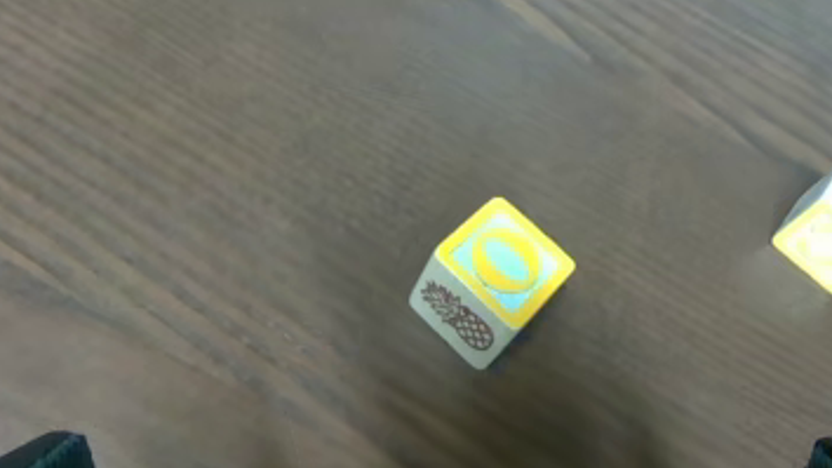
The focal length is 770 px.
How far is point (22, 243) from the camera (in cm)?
19.9
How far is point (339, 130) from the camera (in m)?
0.25
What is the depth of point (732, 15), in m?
0.34
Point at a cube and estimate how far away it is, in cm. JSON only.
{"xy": [499, 266], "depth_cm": 19.7}
